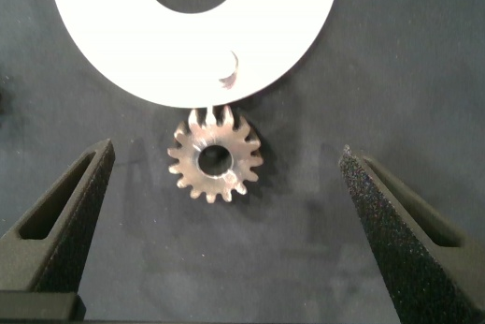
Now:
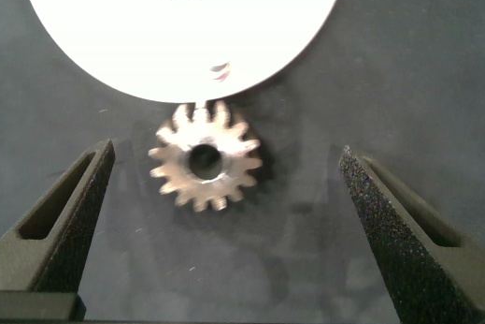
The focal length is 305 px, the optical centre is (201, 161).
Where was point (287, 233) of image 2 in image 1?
[288, 223]
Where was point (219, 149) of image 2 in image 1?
[227, 148]
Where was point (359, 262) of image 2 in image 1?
[353, 248]
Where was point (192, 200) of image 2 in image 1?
[203, 194]
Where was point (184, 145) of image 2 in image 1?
[197, 145]
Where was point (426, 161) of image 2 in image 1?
[413, 157]
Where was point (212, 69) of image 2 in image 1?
[220, 80]
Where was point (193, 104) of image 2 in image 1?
[205, 109]
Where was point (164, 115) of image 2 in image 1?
[178, 119]
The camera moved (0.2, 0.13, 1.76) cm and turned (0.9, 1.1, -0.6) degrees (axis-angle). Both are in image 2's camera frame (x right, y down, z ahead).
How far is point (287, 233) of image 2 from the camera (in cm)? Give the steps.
Match in image 1: (288, 223)
Lens distortion: small
Without the rotation = (288, 223) rotated by (-0.9, -1.1, 0.6) degrees = (281, 229)
Disparity in x = 281 - 287 = -6 px, too small to triangulate
Estimated depth ≈ 14.7 cm
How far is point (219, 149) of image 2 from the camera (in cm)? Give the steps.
Match in image 1: (227, 148)
Lens distortion: small
Without the rotation = (227, 148) rotated by (-0.9, -1.1, 0.6) degrees = (221, 153)
Disparity in y = 153 - 149 = 4 px, too small to triangulate
Estimated depth ≈ 13.0 cm
